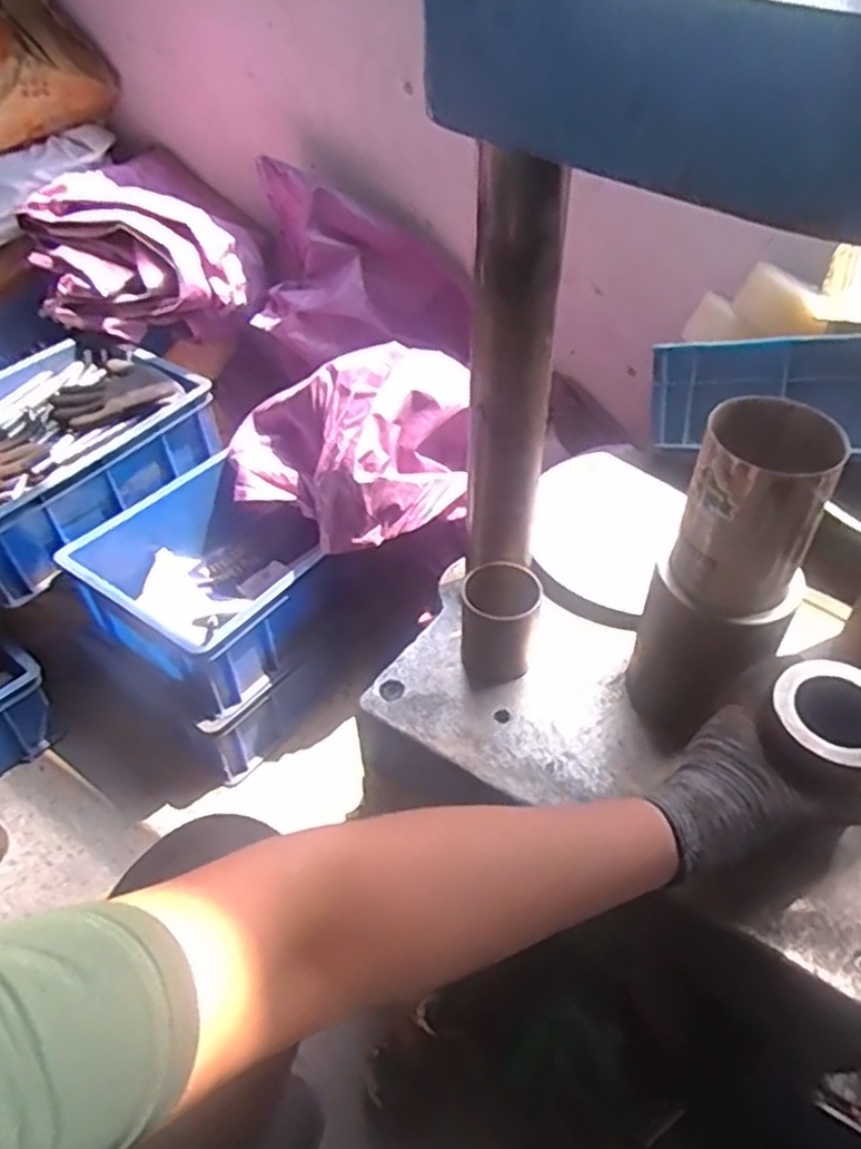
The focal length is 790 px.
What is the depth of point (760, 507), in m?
0.526
